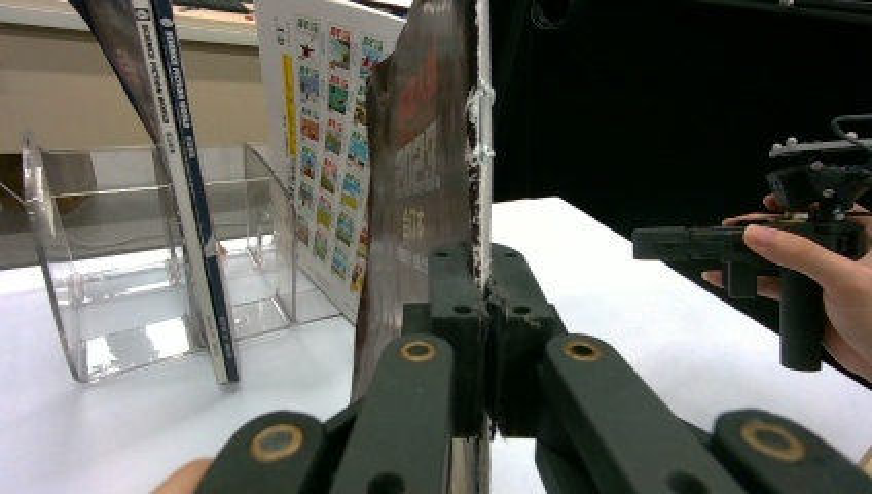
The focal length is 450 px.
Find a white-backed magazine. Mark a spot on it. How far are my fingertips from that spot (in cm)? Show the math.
Where the fingertips would meet: at (475, 273), depth ≈ 11.2 cm
White-backed magazine: at (177, 143), depth ≈ 23.4 cm
Forward = object depth − fingertip depth = 23.4 − 11.2 = 12.2 cm
Right of the fingertips ≈ -14.6 cm
Down from the fingertips ≈ -6.2 cm
Straight-line distance = √(forward² + right² + down²) = √(12.2² + (-14.6)² + (-6.2)²) = 20.0 cm
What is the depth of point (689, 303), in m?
0.575
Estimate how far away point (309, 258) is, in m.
0.461
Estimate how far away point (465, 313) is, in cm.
7.9
